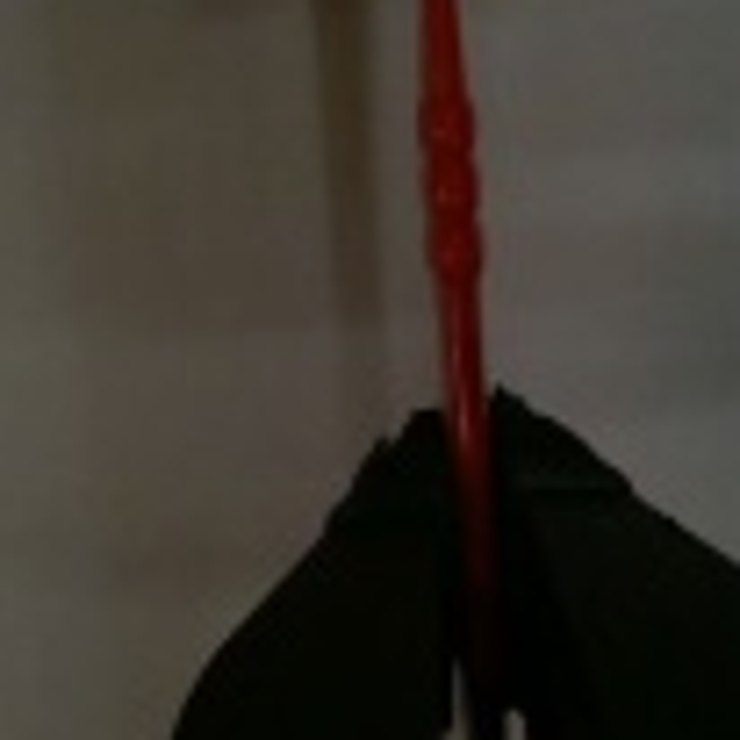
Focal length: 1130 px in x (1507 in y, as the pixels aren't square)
<question>Which is the far one, the spot at pixel (657,449) or the spot at pixel (506,729)?</question>
<answer>The spot at pixel (657,449)</answer>
<question>what is distance of the spot at pixel (326,39) to the camera</question>
<answer>Approx. 18 cm</answer>
<question>Distance of the spot at pixel (39,247) from the lens?</question>
<answer>Approx. 20 cm</answer>
<question>what is distance of the spot at pixel (211,599) to the camera</question>
<answer>Approx. 21 cm</answer>
<question>From the camera, how far is the spot at pixel (305,53)?</question>
<answer>Approx. 19 cm</answer>
<question>please estimate depth for the spot at pixel (578,154)</question>
<answer>Approx. 18 cm</answer>
<question>The spot at pixel (39,247) to the spot at pixel (305,53), how far?</question>
<answer>Approx. 6 cm</answer>
